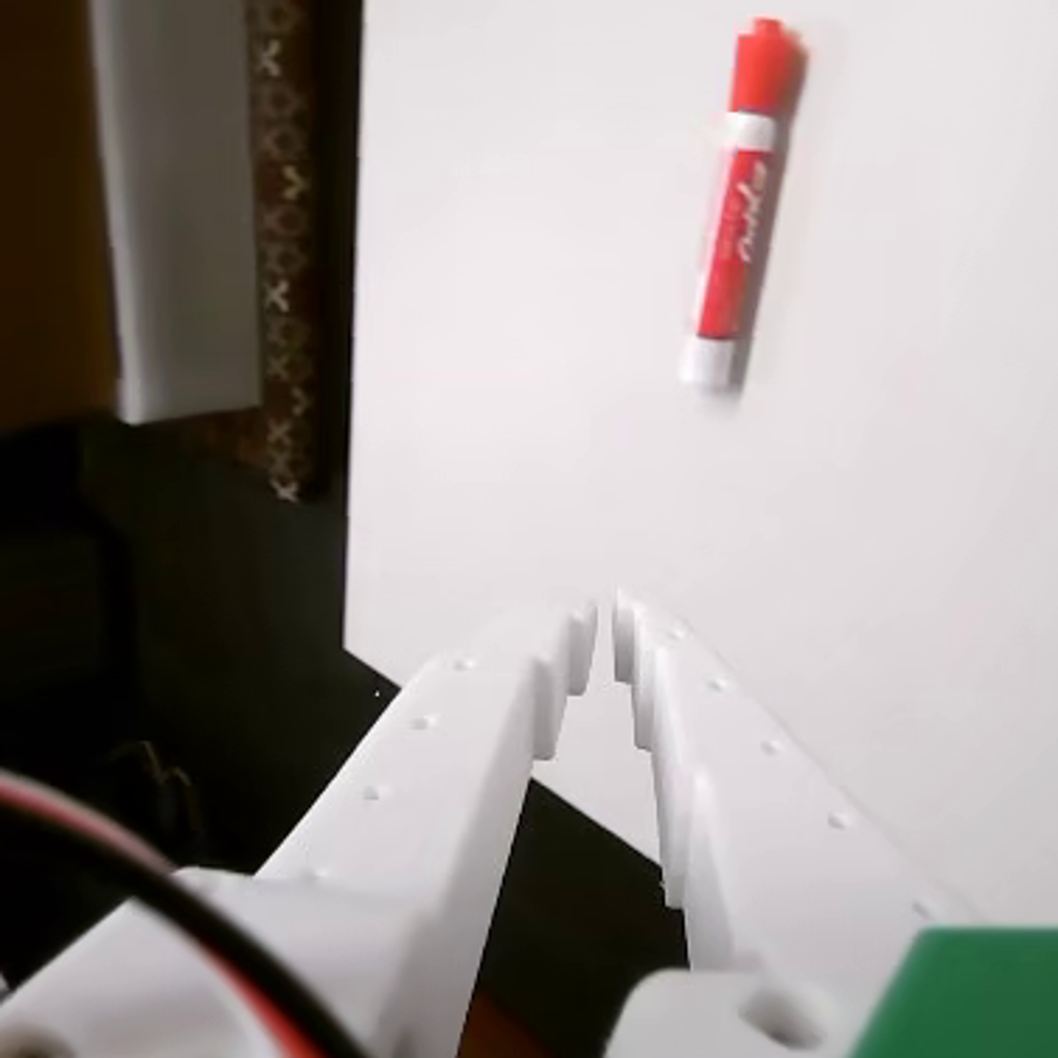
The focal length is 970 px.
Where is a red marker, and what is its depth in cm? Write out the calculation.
Location: (767, 57)
Opposite edges: (702, 384), (774, 21)
Size in pixels = √((774 − 702)² + (384 − 21)²) = 370 px
Physical size ≈ 12.0 cm
Depth = focal length × physical size ÷ size in pixels = 970 × 12.0 ÷ 370 = 31.5 cm
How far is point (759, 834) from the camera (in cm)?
8.8
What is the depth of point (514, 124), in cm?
40.7
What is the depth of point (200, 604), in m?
2.849
